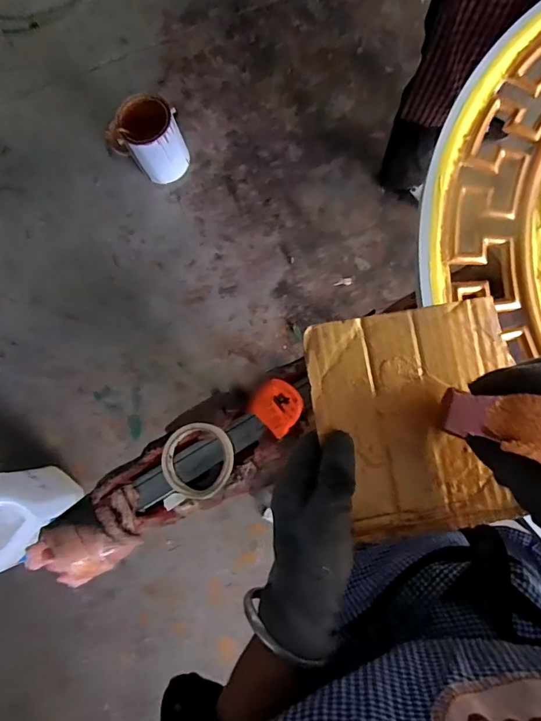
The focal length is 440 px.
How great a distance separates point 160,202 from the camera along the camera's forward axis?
1.569m

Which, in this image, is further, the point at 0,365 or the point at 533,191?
the point at 0,365

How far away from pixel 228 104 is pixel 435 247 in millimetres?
1486

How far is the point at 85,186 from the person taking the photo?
1.653m

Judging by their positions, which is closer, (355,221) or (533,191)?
(533,191)

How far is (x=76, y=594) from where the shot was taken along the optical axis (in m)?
1.271

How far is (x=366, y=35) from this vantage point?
163.5cm

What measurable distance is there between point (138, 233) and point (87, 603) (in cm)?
120.7

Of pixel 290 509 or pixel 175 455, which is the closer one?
pixel 290 509

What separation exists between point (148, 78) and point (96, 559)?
1.760 m

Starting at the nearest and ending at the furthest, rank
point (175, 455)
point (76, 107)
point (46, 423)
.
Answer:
1. point (175, 455)
2. point (46, 423)
3. point (76, 107)

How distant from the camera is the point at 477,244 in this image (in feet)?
1.557

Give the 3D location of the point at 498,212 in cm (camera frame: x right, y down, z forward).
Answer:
(24.8, -16.1, 47.8)

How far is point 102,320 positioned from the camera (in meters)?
1.536

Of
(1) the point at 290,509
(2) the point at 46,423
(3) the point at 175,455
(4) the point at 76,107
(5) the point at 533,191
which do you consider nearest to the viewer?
(1) the point at 290,509

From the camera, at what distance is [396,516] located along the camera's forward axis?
1.032 ft

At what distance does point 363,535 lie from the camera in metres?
0.308

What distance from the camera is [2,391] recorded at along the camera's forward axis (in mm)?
1456

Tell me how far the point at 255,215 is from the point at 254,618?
139.2 centimetres

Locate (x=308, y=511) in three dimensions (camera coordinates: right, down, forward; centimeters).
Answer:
(2.5, 9.7, 28.4)

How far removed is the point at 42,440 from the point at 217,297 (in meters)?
0.717

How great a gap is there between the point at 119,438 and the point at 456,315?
3.962 feet

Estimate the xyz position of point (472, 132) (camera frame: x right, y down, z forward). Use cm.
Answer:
(23.1, -26.1, 50.2)
